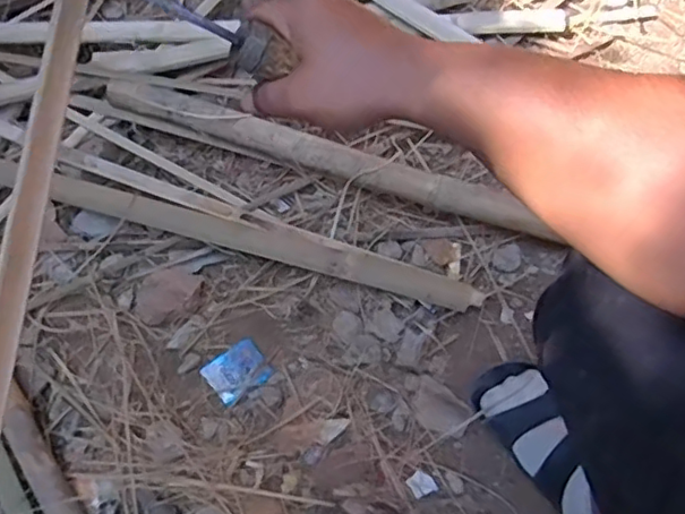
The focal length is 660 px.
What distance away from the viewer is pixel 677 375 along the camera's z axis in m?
0.363

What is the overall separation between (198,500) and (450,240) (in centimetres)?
42.9

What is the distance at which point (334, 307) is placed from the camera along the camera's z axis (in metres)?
0.821

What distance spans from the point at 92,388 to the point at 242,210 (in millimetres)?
280

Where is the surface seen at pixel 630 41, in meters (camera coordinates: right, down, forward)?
(0.404, -0.303, 0.937)

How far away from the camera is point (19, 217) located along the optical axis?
33.8cm

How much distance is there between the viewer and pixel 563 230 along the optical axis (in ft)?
1.176

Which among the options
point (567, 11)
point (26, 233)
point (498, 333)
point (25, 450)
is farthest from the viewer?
point (567, 11)

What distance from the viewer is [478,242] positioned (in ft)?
2.747

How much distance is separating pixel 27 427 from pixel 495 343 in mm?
542

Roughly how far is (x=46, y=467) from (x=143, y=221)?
30.2cm

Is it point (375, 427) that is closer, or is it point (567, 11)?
point (375, 427)

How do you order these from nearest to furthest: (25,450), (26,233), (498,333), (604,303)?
(26,233)
(604,303)
(25,450)
(498,333)

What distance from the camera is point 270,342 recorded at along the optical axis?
82.1cm

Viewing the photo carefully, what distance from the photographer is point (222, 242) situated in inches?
31.92

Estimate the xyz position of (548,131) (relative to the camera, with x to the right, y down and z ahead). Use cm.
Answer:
(10.4, -6.3, 33.7)

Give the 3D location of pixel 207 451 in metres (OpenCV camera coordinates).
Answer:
(-0.153, 0.220, 0.748)

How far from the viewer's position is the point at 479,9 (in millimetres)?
930

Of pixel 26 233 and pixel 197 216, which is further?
pixel 197 216

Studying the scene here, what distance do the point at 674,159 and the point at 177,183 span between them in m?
0.668

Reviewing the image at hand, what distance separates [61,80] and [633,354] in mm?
353

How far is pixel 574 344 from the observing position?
1.302 ft

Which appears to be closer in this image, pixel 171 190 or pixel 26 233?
pixel 26 233
